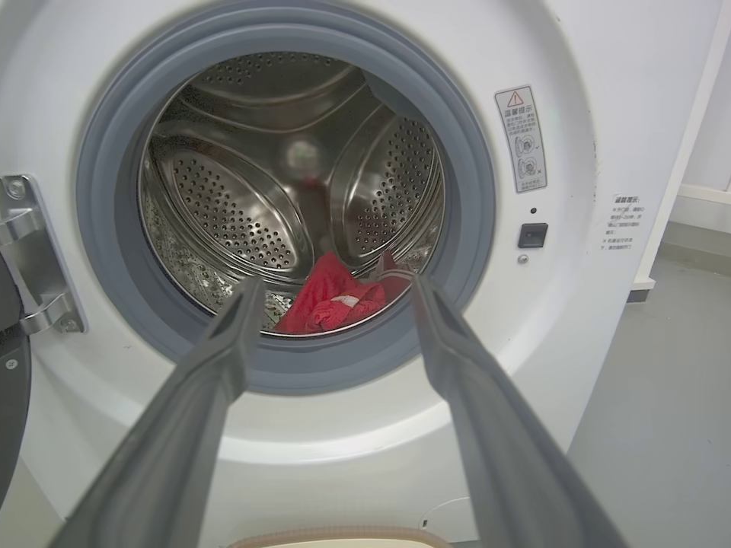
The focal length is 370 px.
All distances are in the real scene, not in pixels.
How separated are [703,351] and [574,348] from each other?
2.815 ft

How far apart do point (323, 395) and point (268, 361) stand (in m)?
0.067

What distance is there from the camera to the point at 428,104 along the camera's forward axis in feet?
0.872

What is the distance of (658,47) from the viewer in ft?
0.815

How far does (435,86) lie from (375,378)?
27.4 cm

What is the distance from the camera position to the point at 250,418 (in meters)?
0.394

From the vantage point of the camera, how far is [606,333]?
366mm

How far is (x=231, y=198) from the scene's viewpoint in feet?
2.195

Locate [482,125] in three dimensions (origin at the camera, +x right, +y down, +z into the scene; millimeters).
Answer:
(88, -112, 281)

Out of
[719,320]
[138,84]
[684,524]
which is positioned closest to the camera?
[138,84]

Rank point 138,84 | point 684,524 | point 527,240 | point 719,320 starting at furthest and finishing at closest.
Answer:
point 719,320 > point 684,524 > point 527,240 > point 138,84

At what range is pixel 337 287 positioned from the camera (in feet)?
1.772

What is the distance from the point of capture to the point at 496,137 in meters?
0.285

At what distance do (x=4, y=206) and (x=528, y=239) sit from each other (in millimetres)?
424

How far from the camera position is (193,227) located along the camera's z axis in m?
0.676

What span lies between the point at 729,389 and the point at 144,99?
1175 millimetres

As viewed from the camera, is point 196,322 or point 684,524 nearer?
point 196,322

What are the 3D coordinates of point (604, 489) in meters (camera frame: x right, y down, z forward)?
(0.390, 0.353, 0.619)

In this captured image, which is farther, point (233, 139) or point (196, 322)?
point (233, 139)

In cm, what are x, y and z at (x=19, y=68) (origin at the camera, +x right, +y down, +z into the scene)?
(-23.5, -13.9, 22.5)

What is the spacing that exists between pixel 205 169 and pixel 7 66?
0.426 metres

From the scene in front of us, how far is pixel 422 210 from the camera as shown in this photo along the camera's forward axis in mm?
706
